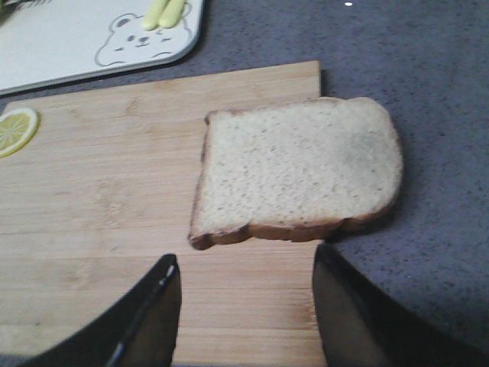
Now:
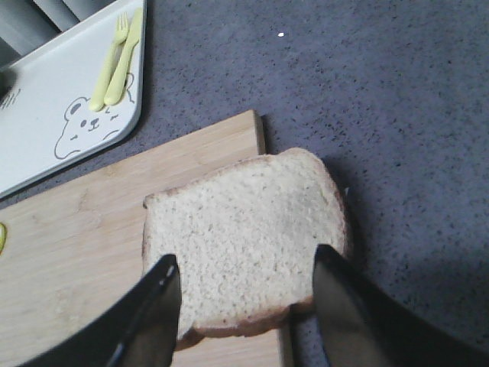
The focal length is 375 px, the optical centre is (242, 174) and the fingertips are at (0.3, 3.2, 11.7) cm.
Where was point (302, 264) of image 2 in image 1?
[358, 190]
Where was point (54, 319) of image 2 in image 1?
[93, 203]
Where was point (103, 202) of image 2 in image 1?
[153, 111]
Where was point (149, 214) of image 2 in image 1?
[211, 127]
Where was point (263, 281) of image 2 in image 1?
[320, 198]
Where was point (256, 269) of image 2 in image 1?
[315, 187]
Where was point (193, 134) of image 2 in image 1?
[255, 70]
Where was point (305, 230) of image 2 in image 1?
[365, 164]
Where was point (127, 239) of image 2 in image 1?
[179, 148]
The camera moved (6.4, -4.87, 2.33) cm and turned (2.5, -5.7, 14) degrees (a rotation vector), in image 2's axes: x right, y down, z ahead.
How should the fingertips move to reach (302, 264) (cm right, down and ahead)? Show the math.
In image 1: (358, 190)
Lens distortion: small
Corrected for the turn = (358, 190) rotated by (-2.5, 5.7, -14) degrees = (403, 173)
Disparity in x = 403 - 302 = 101 px
Pixels from centre = 403 - 242 = 161 px
Depth = (focal length * move right - pixels from centre * move ahead) / disparity = (375 * 6.4 - 161 * 2.33) / 101 = (2400 - 375.13) / 101 = 2024.87 / 101 = 20.0 cm
Right of the camera = (x - centre x) * depth / focal length = (302 - 242) * 20.0 / 375 = 3.2 cm
Down from the camera = (y - centre y) * depth / focal length = (264 - 174) * 20.0 / 375 = 4.8 cm
From the fingertips = (right, down, depth) - fingertips = (3.2, 4.8, 20.0) - (0.3, 3.2, 11.7) = (2.9, 1.6, 8.3) cm
Between the fingers? no
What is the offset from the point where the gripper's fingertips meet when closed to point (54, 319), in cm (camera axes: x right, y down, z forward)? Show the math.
In image 1: (93, 203)
Lens distortion: small
Corrected for the turn = (93, 203) rotated by (-2.5, 5.7, -14) degrees = (147, 248)
Disparity in x = 147 - 54 = 93 px
Pixels from centre = 147 - 242 = -95 px
Depth = (focal length * move right - pixels from centre * move ahead) / disparity = (375 * 6.4 - (-95) * 2.33) / 93 = (2400 - (-221.35)) / 93 = 2621.35 / 93 = 28.2 cm
Right of the camera ≈ -13.9 cm
Down from the camera ≈ 10.7 cm
From the fingertips = (right, down, depth) - fingertips = (-13.9, 10.7, 28.2) - (0.3, 3.2, 11.7) = (-14.2, 7.5, 16.5) cm
Between the fingers? no
